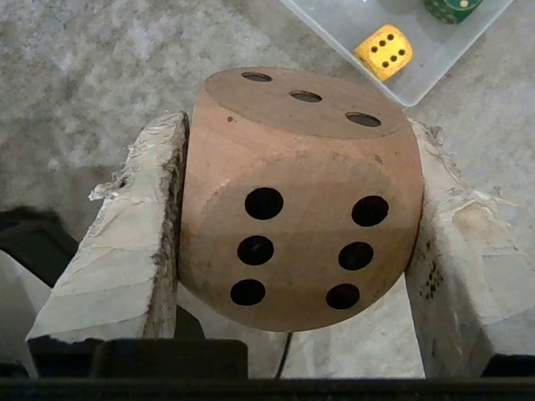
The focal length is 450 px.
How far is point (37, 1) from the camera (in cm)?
57.2
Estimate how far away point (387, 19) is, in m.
0.55
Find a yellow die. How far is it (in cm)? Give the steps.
Position in the image: (383, 50)
Opposite edges: (367, 67), (405, 36)
Size in the image = √((405 − 367)² + (67 − 36)²) = 49 px
True size ≈ 5.5 cm
Distance = focal length × true size / size in the image = 450 × 5.5 / 49 = 50.5 cm
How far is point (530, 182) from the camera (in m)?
0.56
